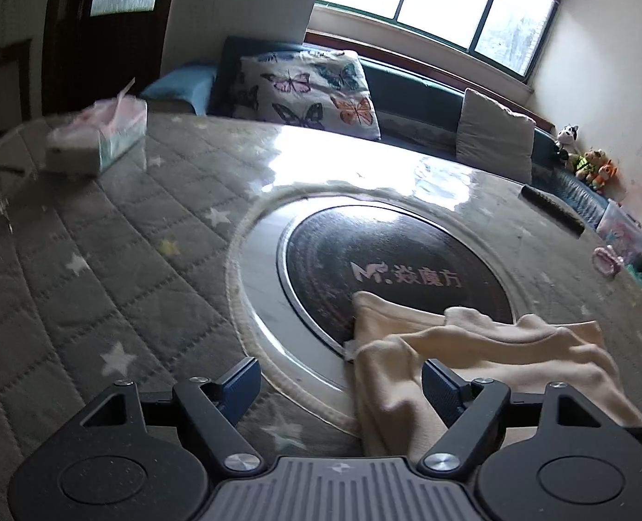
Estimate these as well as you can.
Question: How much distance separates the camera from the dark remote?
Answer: about 587 millimetres

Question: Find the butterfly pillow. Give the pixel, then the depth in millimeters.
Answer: [308, 88], 1378 millimetres

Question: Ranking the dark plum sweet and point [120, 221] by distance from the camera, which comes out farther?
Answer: not in this picture

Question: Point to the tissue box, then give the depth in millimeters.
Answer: [101, 137], 288 millimetres

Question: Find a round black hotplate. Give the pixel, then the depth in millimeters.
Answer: [387, 266], 308 millimetres

